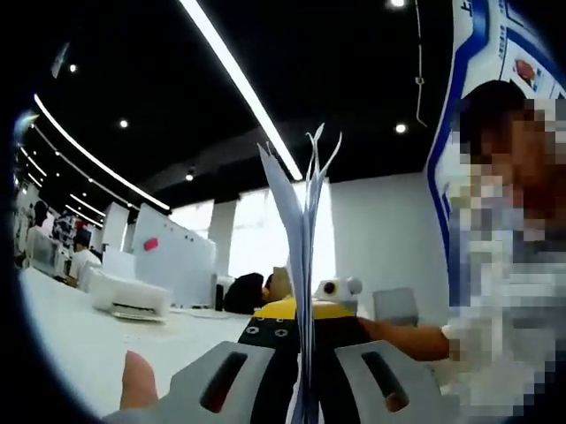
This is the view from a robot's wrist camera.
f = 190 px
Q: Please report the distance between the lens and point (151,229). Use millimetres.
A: 931 mm
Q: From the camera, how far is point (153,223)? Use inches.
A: 37.5 in
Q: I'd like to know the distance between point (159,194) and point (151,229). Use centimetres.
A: 356.9 cm
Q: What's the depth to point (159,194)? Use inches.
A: 139.8 in
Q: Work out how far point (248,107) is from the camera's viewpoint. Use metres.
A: 2.028 m
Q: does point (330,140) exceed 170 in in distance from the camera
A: nope
